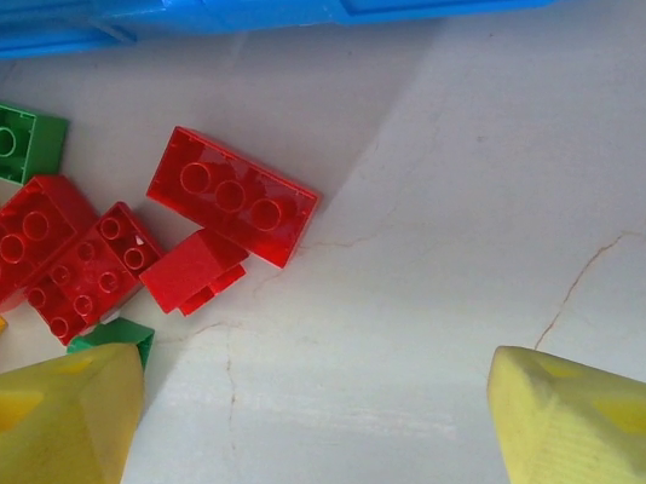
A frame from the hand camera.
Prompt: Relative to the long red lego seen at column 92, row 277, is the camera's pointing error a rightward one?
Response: Yes

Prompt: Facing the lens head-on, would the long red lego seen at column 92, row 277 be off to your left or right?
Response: Right

